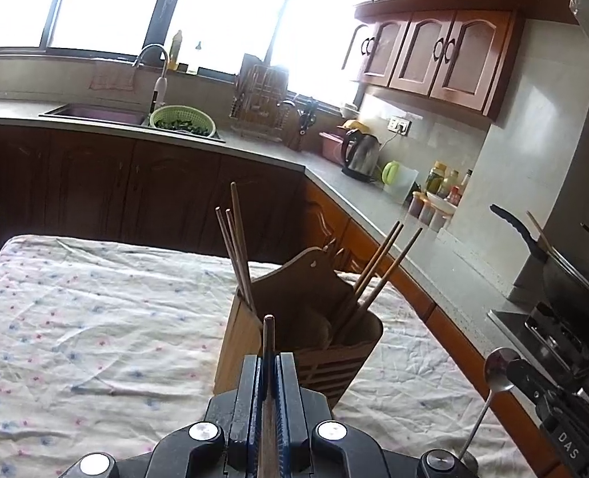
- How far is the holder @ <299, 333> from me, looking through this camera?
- ~0.335 m.
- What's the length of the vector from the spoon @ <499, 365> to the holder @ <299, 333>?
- ~0.191 m.
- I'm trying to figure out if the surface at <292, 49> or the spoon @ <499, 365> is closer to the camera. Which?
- The spoon @ <499, 365>.
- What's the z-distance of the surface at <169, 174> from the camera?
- ~1.334 m.
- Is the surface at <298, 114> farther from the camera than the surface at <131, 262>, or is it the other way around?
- The surface at <298, 114>.
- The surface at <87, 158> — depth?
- ~1.183 m.
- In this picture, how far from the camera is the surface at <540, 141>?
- ~0.827 m.
